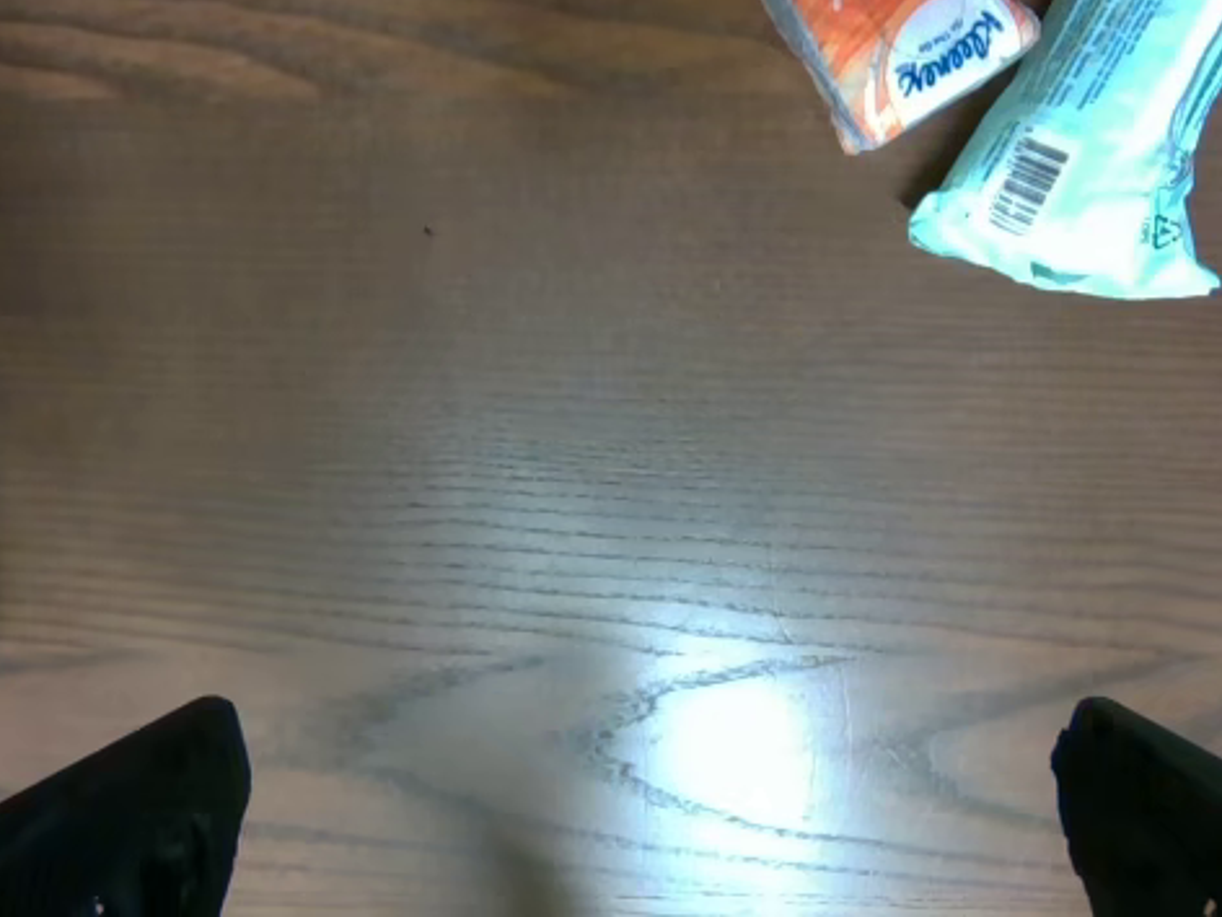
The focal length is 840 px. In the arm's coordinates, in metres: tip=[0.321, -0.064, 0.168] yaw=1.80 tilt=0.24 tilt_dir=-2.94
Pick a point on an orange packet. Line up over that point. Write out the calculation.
Orange packet: at (910, 50)
Where the gripper would land: (637, 438)
Error right in the picture ≈ 0.067 m
Error up in the picture ≈ 0.107 m
Picture right, in the arm's axes = (cos(yaw), sin(yaw)) = (cos(1.80), sin(1.80)) = (-0.227, 0.974)
Picture up, in the arm's axes = (-sin(yaw), cos(yaw)) = (-0.974, -0.227)
Move = error right × picture right + error up × picture up = 0.067 × (-0.227, 0.974) + 0.107 × (-0.974, -0.227) = (-0.119, 0.041) m
New position = tip + move = (0.321, -0.064) + (-0.119, 0.041) = (0.202, -0.023) m
Distance to move = √((-0.119)² + 0.041²) = 0.126 m
Lined up before moving (within 0.02 m)? 0.126 ≥ 0.02, so no
